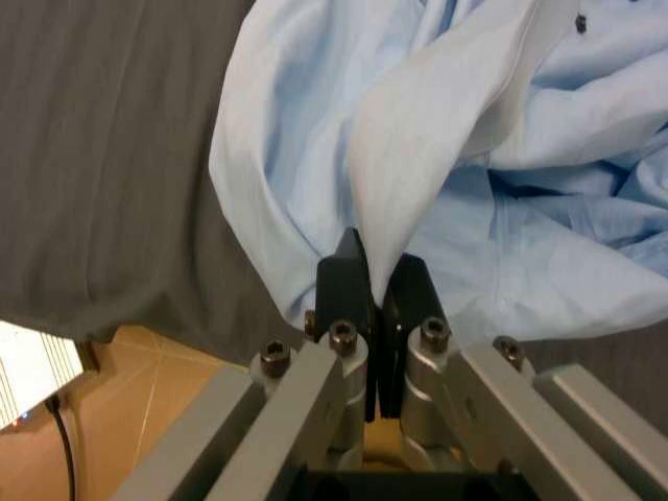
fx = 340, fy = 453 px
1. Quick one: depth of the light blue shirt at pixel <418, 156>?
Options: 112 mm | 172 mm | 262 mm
112 mm
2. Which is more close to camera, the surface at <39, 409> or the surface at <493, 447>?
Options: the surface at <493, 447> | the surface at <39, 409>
the surface at <493, 447>
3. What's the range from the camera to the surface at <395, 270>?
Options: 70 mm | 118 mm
118 mm
